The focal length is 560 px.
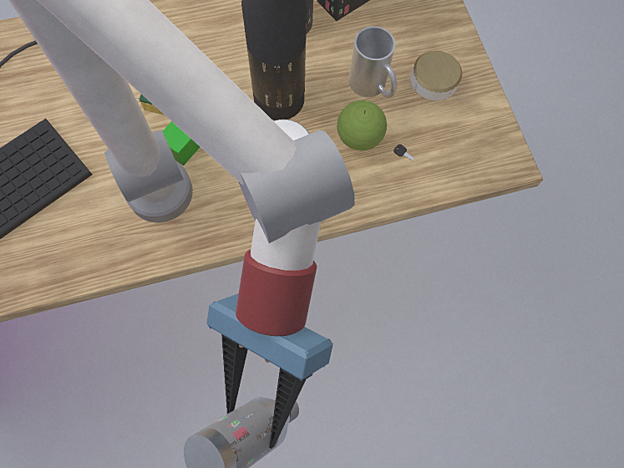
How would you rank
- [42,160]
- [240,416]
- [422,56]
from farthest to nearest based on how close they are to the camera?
[422,56]
[42,160]
[240,416]

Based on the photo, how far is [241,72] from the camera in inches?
39.08

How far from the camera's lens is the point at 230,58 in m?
1.002

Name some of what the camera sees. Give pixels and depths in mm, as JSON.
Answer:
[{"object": "block", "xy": [180, 144], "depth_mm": 892}, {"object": "mug", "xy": [372, 70], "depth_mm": 909}, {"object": "can", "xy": [436, 75], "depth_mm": 960}, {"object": "bottle", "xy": [234, 440], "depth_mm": 548}]

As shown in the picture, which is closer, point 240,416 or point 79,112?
point 240,416

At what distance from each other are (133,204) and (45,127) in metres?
0.216

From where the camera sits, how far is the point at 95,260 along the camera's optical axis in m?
0.874

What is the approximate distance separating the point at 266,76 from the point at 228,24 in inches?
9.68

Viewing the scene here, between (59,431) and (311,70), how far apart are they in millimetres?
1151

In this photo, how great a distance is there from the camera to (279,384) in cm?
55.3

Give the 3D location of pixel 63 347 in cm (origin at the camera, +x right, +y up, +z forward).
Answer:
(-68.3, -31.1, 155.8)

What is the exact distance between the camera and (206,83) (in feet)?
1.483

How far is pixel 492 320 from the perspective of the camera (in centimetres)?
161.3

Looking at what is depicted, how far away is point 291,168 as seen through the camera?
0.480m

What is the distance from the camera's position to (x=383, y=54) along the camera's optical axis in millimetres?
954

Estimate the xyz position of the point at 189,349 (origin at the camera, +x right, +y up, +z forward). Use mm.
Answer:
(-339, -320, 1565)

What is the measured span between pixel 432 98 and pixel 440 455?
0.979m

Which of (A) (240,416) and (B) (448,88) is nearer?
(A) (240,416)
